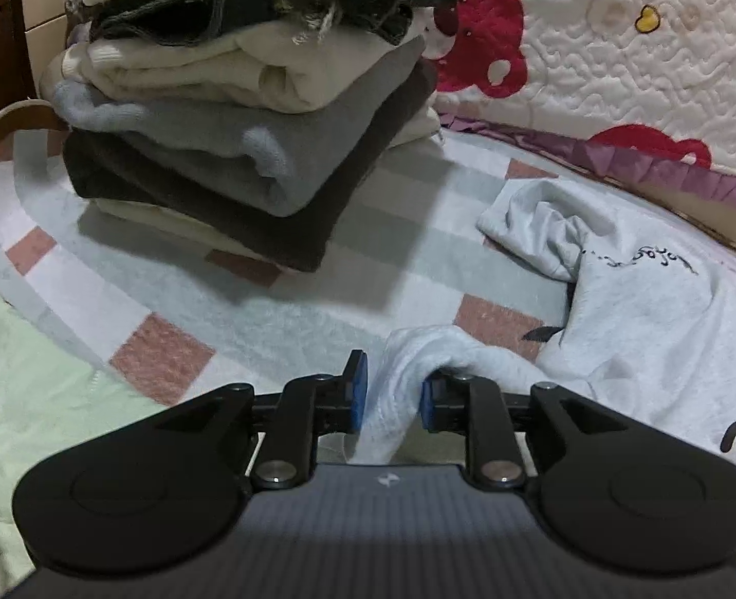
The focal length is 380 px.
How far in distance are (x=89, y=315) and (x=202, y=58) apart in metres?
0.211

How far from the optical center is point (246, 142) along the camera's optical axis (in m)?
0.195

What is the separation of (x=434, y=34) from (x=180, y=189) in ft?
1.335

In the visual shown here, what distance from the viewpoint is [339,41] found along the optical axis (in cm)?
16.7

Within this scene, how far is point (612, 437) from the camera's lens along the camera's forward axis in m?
0.065

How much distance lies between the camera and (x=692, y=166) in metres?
0.366

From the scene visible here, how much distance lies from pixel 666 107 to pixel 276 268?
513mm

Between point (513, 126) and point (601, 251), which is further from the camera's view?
point (513, 126)

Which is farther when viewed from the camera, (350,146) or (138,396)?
(350,146)

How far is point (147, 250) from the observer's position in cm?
29.3

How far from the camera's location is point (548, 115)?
0.434 m

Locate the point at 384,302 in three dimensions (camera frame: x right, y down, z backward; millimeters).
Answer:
(12, 2, -281)

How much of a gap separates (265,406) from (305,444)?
24 millimetres

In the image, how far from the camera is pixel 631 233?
0.300 m

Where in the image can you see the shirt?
(408, 364)

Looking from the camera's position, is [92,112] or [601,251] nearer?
[92,112]

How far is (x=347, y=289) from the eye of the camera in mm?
286

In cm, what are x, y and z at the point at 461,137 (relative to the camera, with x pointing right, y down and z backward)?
(12.5, -21.8, -47.5)
